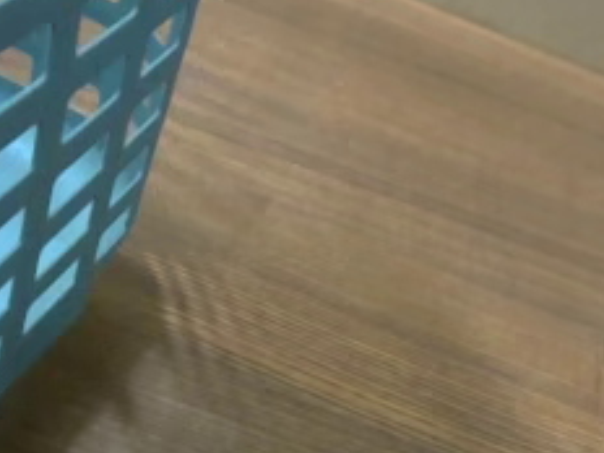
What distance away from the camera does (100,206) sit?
0.792 ft

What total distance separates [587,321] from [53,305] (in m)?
0.237

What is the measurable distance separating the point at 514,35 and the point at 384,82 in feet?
0.494

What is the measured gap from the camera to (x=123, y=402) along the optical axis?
27.9 cm

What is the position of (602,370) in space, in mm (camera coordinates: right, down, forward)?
(128, 62, 350)

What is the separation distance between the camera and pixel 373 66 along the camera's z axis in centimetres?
50.5

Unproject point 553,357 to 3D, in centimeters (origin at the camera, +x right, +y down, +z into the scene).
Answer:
(10.7, 5.6, 35.0)

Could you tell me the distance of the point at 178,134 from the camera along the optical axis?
0.403 m

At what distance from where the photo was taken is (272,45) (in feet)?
1.613

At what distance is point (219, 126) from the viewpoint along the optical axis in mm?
415

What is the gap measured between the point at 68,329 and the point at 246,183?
0.119 metres

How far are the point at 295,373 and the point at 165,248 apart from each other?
0.076 m

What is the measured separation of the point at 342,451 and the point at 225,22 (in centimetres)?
29.2

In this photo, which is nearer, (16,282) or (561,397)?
(16,282)

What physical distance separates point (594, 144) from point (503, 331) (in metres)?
0.200

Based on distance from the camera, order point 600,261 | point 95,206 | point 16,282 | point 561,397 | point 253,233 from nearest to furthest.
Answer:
1. point 16,282
2. point 95,206
3. point 561,397
4. point 253,233
5. point 600,261

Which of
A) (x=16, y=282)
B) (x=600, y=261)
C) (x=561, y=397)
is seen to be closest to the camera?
(x=16, y=282)

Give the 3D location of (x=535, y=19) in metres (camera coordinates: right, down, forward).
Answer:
(0.160, -0.141, 0.585)

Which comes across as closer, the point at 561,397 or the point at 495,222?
the point at 561,397

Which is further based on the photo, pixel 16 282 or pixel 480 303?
pixel 480 303

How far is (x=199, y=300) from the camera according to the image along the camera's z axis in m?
0.323

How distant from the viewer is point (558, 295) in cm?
38.2

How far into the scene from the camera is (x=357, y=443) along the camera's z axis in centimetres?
28.9
